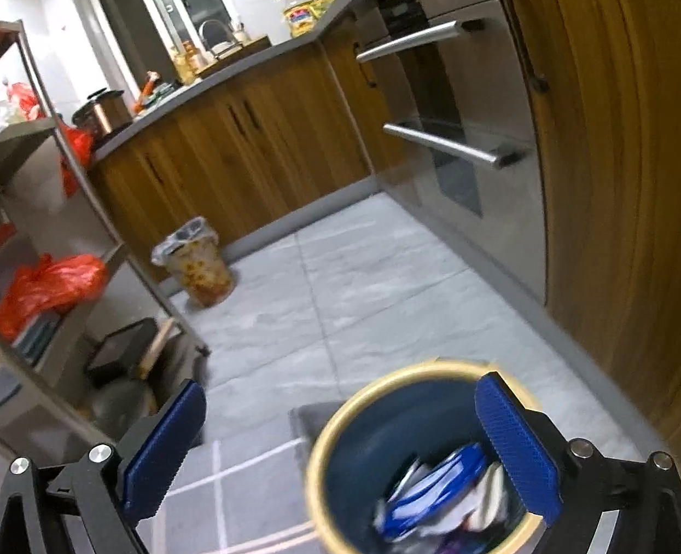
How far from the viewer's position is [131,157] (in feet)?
3.794

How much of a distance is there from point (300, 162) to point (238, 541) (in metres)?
1.326

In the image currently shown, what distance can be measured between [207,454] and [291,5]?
5.923 ft

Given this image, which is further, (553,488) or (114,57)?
(114,57)

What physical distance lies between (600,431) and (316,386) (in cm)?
62.3

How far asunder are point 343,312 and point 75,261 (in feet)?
2.354

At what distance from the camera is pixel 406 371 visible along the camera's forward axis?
0.385 meters

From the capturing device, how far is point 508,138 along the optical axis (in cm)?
43.4

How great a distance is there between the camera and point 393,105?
0.813m

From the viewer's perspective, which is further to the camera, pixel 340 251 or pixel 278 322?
pixel 340 251

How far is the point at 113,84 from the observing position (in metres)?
1.378

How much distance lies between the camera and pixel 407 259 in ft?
3.383

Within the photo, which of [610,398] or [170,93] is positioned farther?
[170,93]

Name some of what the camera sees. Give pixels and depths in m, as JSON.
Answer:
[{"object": "metal rack", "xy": [75, 159], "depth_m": 0.650}, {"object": "small lined bin", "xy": [196, 264], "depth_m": 1.173}]

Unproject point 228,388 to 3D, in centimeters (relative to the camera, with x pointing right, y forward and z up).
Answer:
(-31.3, 87.2, -31.0)

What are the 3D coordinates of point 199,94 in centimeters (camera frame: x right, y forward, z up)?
(-55.9, 111.3, 72.5)

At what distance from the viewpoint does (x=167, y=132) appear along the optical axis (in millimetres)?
1153

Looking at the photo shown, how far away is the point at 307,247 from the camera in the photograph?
1.349 m
